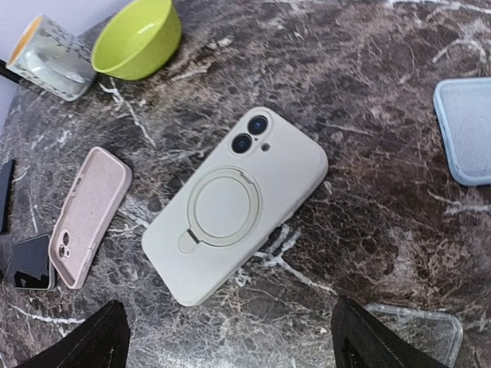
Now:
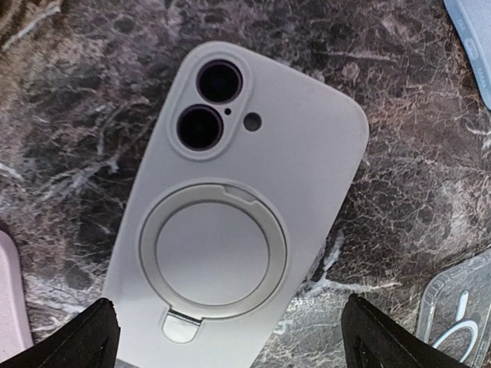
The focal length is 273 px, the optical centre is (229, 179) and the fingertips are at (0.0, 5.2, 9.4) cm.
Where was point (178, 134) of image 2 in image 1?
[231, 144]
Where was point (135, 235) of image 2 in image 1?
[193, 184]
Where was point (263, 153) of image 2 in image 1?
[264, 162]
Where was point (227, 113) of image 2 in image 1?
[255, 140]
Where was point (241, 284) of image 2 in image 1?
[227, 227]
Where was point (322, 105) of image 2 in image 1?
[301, 146]
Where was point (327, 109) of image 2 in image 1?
[303, 149]
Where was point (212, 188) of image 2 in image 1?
[235, 172]
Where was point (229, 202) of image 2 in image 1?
[240, 181]
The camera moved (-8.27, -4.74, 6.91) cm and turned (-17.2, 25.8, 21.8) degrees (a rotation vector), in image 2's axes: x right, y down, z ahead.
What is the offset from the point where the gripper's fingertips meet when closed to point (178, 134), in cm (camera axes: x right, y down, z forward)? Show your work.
Same point in image 1: (231, 144)
Lens distortion: small
Without the rotation = (231, 144) rotated by (17.2, -25.8, -21.8) degrees = (60, 74)
Parallax in x = 60 − 178 = -118 px
Pixels from centre = 60 − 229 = -169 px
Depth = (focal length × move right − pixels from centre × move ahead) / parallax = (273 × (-8.27) − (-169) × 6.91) / (-118) = (-2257.71 − (-1167.79)) / (-118) = -1089.92 / (-118) = 9.2 cm
Right of the camera = (x − centre x) × depth / focal length = (178 − 229) × 9.2 / 273 = -1.7 cm
Down from the camera = (y − centre y) × depth / focal length = (134 − 179) × 9.2 / 273 = -1.5 cm
Offset = (right, down, depth) − fingertips = (-1.7, -1.5, 9.2) − (0.0, 5.2, 9.4) = (-1.7, -6.7, -0.2) cm
Between the fingers? no
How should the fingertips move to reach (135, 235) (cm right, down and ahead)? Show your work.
Same point in image 1: (193, 184)
Lens distortion: small
Without the rotation = (193, 184) rotated by (17.2, -25.8, -21.8) degrees = (36, 137)
Parallax in x = 36 − 135 = -99 px
Pixels from centre = 36 − 229 = -193 px
Depth = (focal length × move right − pixels from centre × move ahead) / parallax = (273 × (-8.27) − (-193) × 6.91) / (-99) = (-2257.71 − (-1333.63)) / (-99) = -924.08 / (-99) = 9.3 cm
Right of the camera ≈ -3.4 cm
Down from the camera ≈ 2.1 cm
Offset = (right, down, depth) − fingertips = (-3.4, 2.1, 9.3) − (0.0, 5.2, 9.4) = (-3.4, -3.1, -0.1) cm
Between the fingers? no
